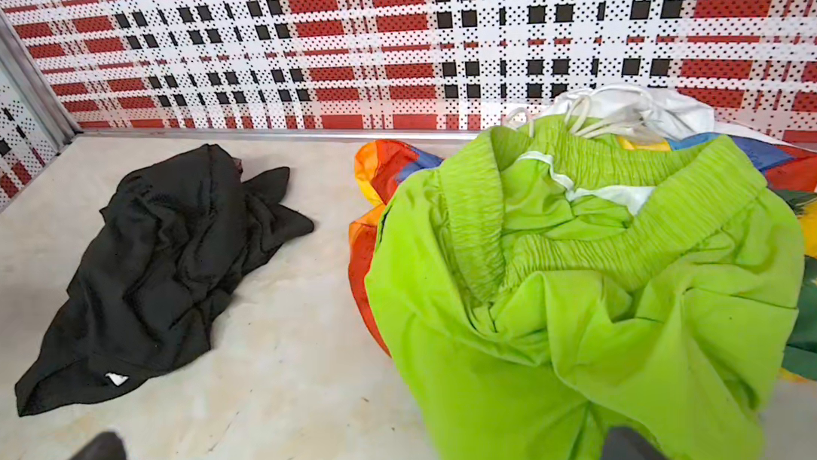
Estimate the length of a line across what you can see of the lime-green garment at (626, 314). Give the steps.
Real size: about 27.0 cm
Endpoints: (408, 383), (802, 259)
Size in pixels = sqrt((802 - 408)^2 + (383 - 259)^2) = 413 px
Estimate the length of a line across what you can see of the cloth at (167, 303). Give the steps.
Real size: about 15.2 cm
Endpoints: (94, 239), (209, 340)
Size in pixels = sqrt((209 - 94)^2 + (340 - 239)^2) = 153 px
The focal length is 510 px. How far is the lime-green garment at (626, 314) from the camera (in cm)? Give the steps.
Distance = focal length * real size / size in pixels = 510 * 27.0 / 413 = 33.3 cm
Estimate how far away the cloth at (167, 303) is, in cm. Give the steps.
Distance = focal length * real size / size in pixels = 510 * 15.2 / 153 = 50.7 cm
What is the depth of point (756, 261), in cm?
32.6
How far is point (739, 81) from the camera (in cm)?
56.9
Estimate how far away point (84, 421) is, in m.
0.47
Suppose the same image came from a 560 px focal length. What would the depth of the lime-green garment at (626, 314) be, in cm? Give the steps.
Distance = focal length * real size / size in pixels = 560 * 27.0 / 413 = 36.6 cm
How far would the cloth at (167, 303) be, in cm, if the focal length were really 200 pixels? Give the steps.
Distance = focal length * real size / size in pixels = 200 * 15.2 / 153 = 19.9 cm
